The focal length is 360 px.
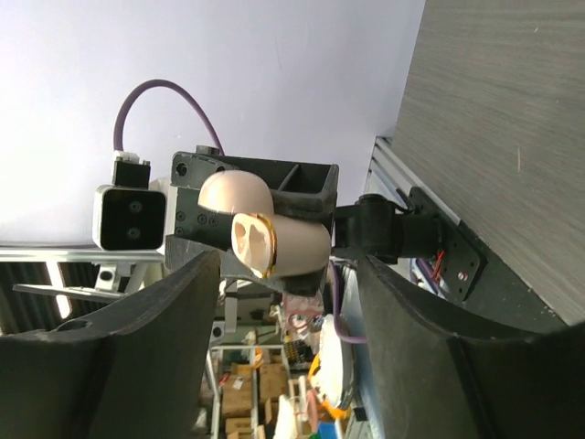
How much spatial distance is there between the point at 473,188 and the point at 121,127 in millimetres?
386

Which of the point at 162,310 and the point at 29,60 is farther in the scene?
the point at 29,60

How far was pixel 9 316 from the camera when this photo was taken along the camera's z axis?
2.688m

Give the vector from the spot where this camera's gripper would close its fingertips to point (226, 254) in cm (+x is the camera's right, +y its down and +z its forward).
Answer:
(-3.3, 0.1, 4.1)

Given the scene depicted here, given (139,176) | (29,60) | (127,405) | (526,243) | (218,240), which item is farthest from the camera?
(29,60)

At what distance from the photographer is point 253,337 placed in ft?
12.587

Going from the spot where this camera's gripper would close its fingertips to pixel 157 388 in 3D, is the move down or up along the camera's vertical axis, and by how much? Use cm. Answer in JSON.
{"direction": "down", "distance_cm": 2.2}

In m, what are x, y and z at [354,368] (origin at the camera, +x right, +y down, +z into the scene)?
(0.131, 0.325, 0.777)

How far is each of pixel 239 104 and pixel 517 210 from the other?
49.8 cm

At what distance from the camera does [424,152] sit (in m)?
0.546

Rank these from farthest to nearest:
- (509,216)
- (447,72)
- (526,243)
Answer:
(447,72) > (509,216) > (526,243)

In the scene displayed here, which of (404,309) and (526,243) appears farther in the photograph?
(526,243)

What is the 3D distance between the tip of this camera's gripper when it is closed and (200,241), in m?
0.081

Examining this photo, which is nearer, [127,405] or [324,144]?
[127,405]

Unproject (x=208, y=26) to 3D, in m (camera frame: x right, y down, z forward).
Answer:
(-0.143, -0.325, 0.598)

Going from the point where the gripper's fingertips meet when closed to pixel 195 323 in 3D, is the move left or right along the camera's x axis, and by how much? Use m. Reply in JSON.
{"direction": "left", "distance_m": 0.029}

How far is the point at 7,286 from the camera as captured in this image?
264.0 cm

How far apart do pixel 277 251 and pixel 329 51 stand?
1.992 feet

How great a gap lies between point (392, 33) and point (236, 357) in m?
3.664

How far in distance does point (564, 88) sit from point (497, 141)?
0.085 m

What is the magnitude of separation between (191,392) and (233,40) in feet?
2.047

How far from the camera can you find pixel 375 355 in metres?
0.117

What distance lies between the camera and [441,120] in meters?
0.501

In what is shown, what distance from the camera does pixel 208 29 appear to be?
0.601 metres

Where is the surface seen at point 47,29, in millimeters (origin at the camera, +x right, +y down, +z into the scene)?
(-400, -306, 574)

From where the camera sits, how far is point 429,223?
472mm

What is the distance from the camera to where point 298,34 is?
0.620m
